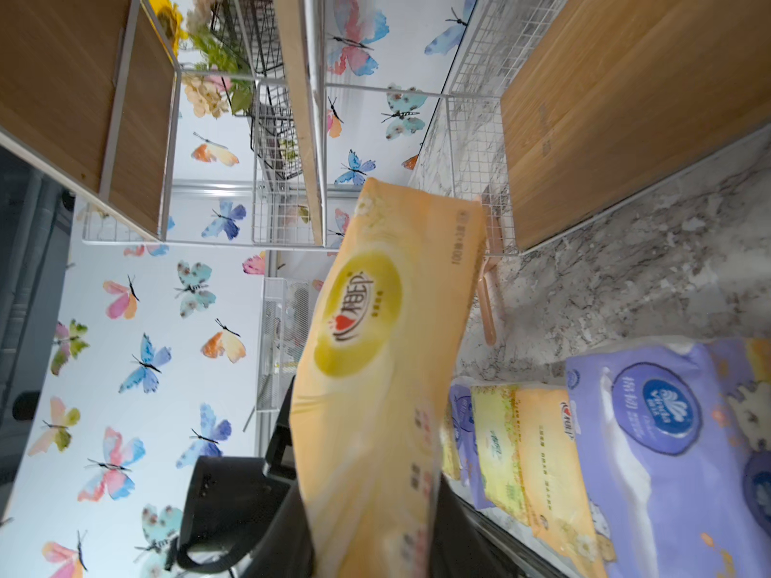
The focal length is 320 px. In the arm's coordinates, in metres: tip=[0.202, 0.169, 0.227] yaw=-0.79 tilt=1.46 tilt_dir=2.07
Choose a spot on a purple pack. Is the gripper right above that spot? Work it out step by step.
Purple pack: at (687, 426)
Going straight down, the gripper lands: right of the image
Gap right in the image ≈ -0.042 m
Gap up in the image ≈ -0.024 m
Image right, in the arm's axes = (cos(yaw), sin(yaw)) = (cos(-0.79), sin(-0.79)) = (0.704, -0.710)
Image up, in the arm's axes = (-sin(yaw), cos(yaw)) = (0.710, 0.704)
Move = gap right × image right + gap up × image up = -0.042 × (0.704, -0.710) + (-0.024) × (0.710, 0.704) = (-0.047, 0.013) m
Goal = tip + move = (0.202, 0.169) + (-0.047, 0.013) = (0.155, 0.182) m
Distance to move = √((-0.047)² + 0.013²) = 0.049 m
Lined up (within 0.02 m)? 0.049 ≥ 0.02, so no
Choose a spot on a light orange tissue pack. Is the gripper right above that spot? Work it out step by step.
Light orange tissue pack: at (369, 398)
Going straight down, the gripper lands: right of the image
Gap right in the image ≈ 0.018 m (measured parallel to the ground, though from here the point appears left of the landing spot)
Gap up in the image ≈ 0.030 m
Image right, in the arm's axes = (cos(yaw), sin(yaw)) = (cos(-0.79), sin(-0.79)) = (0.704, -0.710)
Image up, in the arm's axes = (-sin(yaw), cos(yaw)) = (0.710, 0.704)
Move = gap right × image right + gap up × image up = 0.018 × (0.704, -0.710) + 0.030 × (0.710, 0.704) = (0.034, 0.008) m
Goal = tip + move = (0.202, 0.169) + (0.034, 0.008) = (0.236, 0.177) m
Distance to move = √(0.034² + 0.008²) = 0.035 m
Lined up (within 0.02 m)? 0.035 ≥ 0.02, so no
